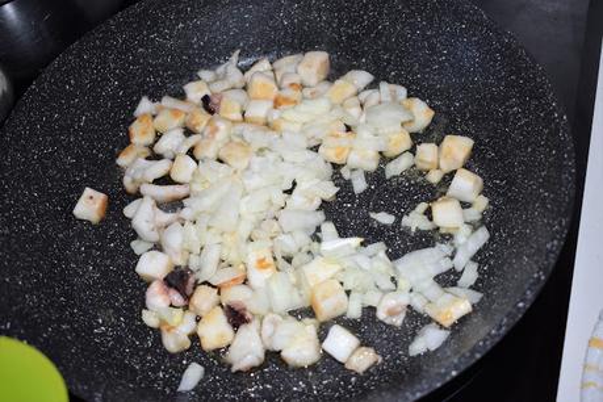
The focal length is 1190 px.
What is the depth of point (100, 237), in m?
0.586
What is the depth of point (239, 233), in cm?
56.1
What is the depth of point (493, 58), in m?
0.595
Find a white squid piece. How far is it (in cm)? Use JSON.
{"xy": [166, 192], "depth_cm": 58.8}
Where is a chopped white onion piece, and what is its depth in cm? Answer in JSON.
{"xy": [470, 247], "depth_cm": 55.5}
